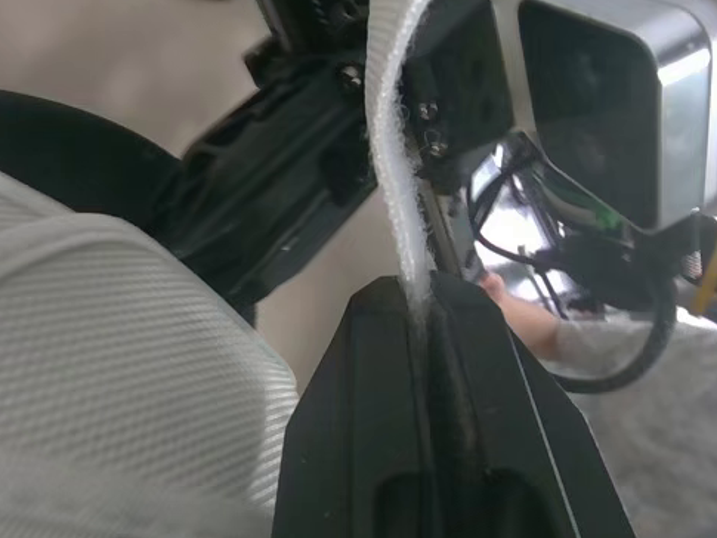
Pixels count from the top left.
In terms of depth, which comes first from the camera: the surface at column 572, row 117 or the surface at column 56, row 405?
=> the surface at column 56, row 405
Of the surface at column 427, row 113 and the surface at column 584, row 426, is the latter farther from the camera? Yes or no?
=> no
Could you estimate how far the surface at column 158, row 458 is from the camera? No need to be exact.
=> 8 cm
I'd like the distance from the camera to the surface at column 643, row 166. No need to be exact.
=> 10 cm
